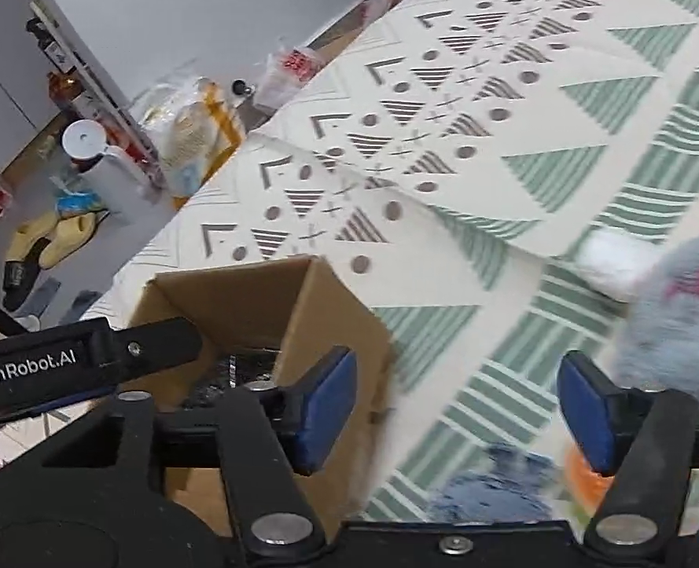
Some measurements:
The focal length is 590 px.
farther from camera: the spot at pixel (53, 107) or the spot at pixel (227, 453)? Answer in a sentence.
Between the spot at pixel (53, 107) and the spot at pixel (227, 453), the more distant from the lens is the spot at pixel (53, 107).
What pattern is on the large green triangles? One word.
Stripes
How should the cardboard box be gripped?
By one side wall, gently, keeping it upright.
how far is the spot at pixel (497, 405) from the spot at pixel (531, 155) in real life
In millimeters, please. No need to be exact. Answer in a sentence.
The 3D distance between the spot at pixel (531, 155) and the spot at pixel (497, 405) comes to 201 millimetres.
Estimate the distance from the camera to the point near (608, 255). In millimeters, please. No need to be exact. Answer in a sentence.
Measured from the camera, the point near (608, 255) is 280 millimetres away.
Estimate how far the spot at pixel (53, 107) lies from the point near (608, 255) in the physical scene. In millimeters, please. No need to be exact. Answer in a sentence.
The segment joining the point near (608, 255) and the spot at pixel (53, 107) has a length of 2597 millimetres.
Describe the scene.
A black gripper with blue fingertip pads hovers over a bed or similar surface covered in a white cloth with green and brown geometric patterns. An open cardboard box sits on the cloth, with fuzzy grey and blue items and something white nearby. Beyond the edge, shoes, bags and other household items are on the floor.
